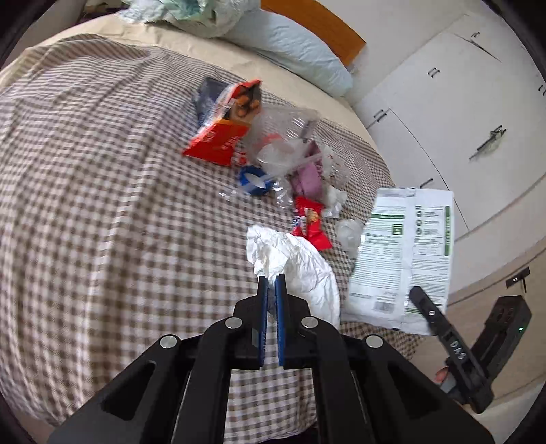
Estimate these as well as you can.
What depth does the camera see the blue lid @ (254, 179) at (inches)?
12.6 in
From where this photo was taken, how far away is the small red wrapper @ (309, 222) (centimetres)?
33.2 cm
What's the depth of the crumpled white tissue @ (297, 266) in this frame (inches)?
5.5 in
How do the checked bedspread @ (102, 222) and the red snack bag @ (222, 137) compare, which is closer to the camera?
the checked bedspread
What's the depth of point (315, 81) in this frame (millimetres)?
977 mm
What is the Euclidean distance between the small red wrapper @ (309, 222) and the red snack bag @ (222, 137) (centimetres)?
18.5 cm
